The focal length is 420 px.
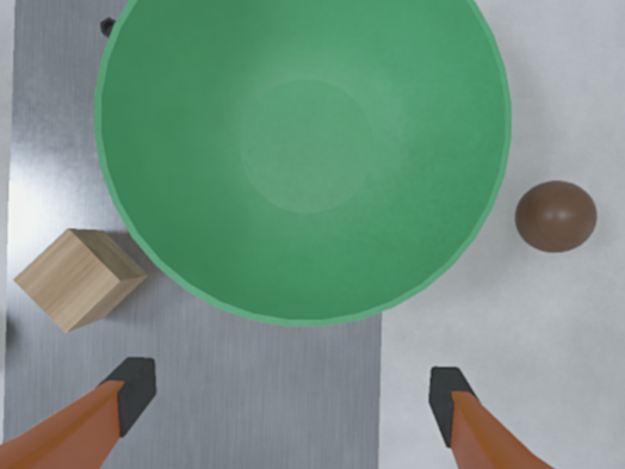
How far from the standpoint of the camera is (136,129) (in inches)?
8.07

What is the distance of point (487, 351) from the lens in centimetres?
24.7

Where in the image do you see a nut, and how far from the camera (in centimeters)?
(106, 25), 24.4 centimeters

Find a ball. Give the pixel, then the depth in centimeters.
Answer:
(556, 216), 21.0 centimeters

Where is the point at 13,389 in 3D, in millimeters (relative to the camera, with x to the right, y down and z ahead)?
(-168, 87, 243)

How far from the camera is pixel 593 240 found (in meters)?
0.248

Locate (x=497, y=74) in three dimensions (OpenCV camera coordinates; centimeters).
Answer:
(8.4, -7.2, 19.0)

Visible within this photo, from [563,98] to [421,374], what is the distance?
184 mm

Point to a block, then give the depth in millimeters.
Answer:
(80, 277), 209 millimeters

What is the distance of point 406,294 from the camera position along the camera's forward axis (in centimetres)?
18.7

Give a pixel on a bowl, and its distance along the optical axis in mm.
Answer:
(303,129), 243 mm

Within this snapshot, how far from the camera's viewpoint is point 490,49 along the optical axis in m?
0.190

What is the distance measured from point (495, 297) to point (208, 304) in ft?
0.551

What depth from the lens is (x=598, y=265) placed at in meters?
0.248

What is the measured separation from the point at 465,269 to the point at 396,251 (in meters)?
0.058

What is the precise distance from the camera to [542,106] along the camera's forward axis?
24.9 cm

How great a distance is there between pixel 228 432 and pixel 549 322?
0.652ft

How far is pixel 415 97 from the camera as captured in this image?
0.230 metres
